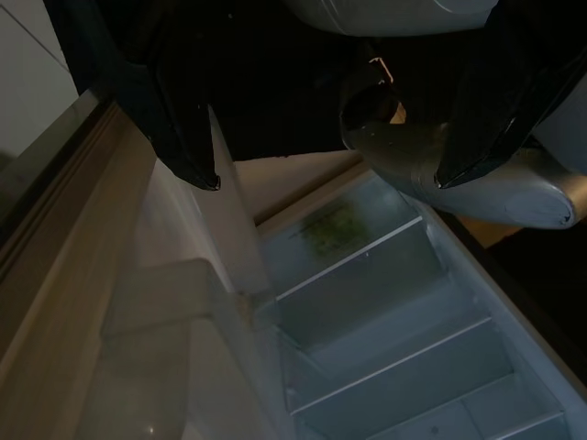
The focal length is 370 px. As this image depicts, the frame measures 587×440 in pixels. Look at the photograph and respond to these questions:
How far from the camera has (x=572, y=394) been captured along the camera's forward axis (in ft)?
1.41

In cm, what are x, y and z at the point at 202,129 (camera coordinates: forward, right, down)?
(9.7, -2.5, -2.6)

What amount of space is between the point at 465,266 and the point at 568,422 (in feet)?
0.81

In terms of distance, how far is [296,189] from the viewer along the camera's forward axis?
3.119 ft

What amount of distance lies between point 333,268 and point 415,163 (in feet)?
1.32

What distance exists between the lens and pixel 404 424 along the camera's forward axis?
0.64 metres

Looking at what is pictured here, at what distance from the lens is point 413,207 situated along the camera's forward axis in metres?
0.76

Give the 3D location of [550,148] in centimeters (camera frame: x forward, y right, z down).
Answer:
(26.0, 18.8, -5.7)

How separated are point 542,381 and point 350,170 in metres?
0.58

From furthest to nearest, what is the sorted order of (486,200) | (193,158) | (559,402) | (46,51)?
(46,51)
(559,402)
(486,200)
(193,158)

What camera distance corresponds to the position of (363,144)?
51.9 centimetres

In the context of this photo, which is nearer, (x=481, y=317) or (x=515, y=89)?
(x=515, y=89)

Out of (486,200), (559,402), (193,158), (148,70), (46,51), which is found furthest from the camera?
(46,51)

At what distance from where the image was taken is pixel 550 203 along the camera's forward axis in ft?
0.96

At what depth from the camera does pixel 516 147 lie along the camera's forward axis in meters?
0.09

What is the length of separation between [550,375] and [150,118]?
57.9cm

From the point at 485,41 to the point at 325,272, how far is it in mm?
698

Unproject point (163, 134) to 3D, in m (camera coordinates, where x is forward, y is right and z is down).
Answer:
(0.084, -0.030, -0.022)

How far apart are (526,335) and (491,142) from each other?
0.51 metres

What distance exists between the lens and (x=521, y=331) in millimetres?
494

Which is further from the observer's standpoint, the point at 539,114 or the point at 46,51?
the point at 46,51

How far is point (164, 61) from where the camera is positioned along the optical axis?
7.1 centimetres

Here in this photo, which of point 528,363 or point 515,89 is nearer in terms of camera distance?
point 515,89
